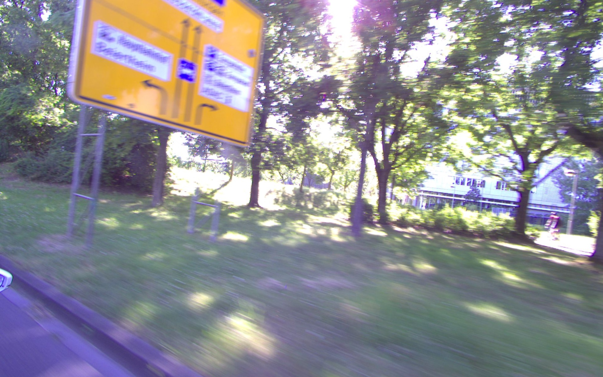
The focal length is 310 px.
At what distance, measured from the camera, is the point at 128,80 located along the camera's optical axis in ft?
16.6

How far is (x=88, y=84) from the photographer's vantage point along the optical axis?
4.60 metres

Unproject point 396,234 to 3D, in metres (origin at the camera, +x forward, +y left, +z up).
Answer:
(12.63, -3.83, -1.48)

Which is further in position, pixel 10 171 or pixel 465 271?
pixel 10 171

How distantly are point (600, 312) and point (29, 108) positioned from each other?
19.0m

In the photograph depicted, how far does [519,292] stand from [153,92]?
7234mm

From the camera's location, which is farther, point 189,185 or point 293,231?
point 189,185

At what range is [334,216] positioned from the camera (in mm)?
17719

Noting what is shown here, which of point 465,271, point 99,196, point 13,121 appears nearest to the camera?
point 465,271

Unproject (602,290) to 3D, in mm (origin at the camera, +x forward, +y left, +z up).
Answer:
(6428, -6215, -1870)

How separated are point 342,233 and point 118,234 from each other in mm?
6269

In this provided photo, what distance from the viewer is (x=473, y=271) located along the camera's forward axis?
21.8 feet

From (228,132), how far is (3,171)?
12653 mm

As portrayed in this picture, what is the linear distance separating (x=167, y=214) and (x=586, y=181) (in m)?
49.6

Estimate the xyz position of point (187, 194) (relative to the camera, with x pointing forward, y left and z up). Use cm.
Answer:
(1747, 648, 13)

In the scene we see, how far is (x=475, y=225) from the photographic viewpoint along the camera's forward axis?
50.9 ft

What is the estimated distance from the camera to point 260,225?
1000 cm

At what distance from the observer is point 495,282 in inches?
234

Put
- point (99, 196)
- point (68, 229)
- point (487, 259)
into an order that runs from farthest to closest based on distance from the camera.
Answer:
point (99, 196) > point (487, 259) > point (68, 229)

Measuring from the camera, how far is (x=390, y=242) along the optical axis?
9505 mm

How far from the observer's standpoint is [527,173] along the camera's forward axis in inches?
558

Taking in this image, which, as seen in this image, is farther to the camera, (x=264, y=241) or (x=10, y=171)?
(x=10, y=171)

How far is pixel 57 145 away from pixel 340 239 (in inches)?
515
